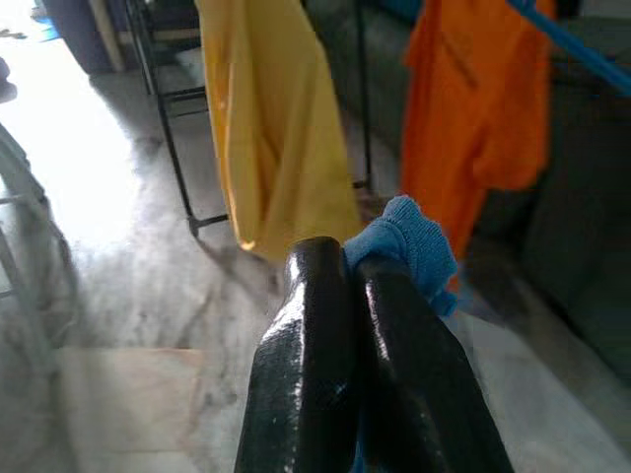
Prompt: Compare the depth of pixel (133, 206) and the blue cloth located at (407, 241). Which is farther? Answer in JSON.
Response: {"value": "pixel (133, 206)"}

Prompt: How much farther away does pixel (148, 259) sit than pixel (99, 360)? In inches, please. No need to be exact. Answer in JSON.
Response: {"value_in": 7}

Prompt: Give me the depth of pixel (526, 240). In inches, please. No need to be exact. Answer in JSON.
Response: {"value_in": 38}

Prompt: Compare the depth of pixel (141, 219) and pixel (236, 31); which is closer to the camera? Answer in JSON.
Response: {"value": "pixel (236, 31)"}

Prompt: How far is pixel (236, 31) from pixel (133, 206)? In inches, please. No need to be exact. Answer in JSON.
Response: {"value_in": 34}

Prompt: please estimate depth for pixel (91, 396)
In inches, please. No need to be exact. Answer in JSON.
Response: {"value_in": 32}

